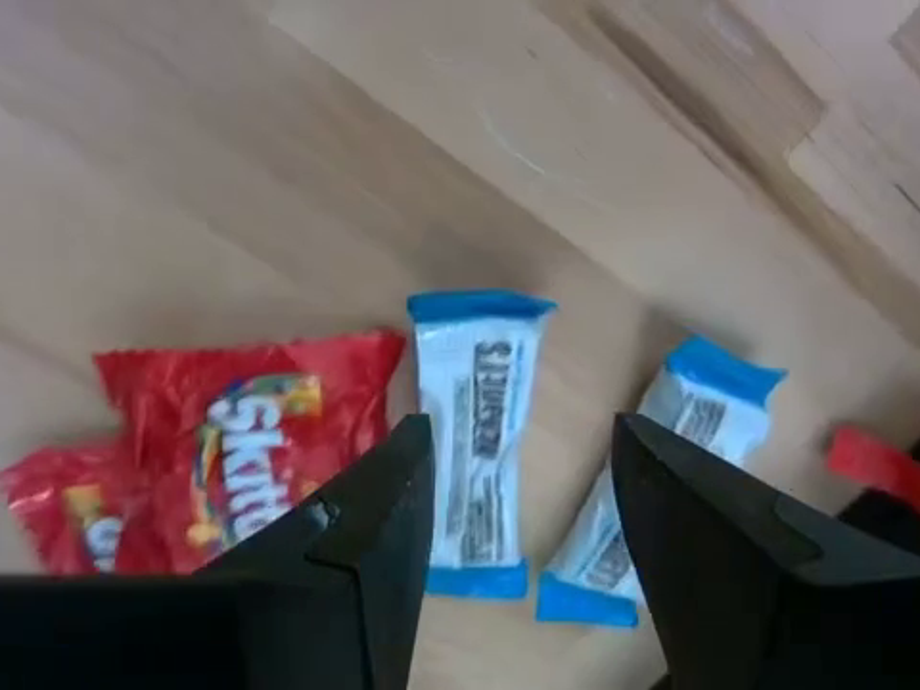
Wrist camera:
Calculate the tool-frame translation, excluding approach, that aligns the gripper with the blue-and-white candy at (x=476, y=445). To line the gripper up with the blue-and-white candy at (x=476, y=445) in its own frame, it should move 1.2 cm to the left and 2.2 cm down.
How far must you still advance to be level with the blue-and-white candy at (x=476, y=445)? Estimated 3.9 cm.
